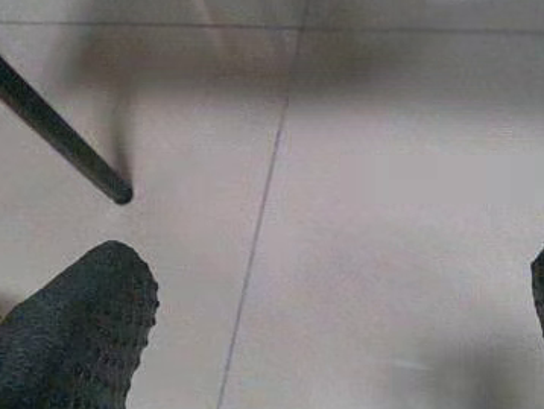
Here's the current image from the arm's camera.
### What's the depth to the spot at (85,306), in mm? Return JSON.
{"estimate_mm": 77}

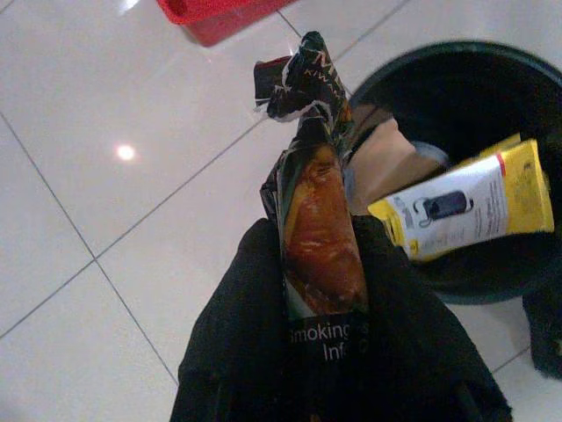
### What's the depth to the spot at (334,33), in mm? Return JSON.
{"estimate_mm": 612}

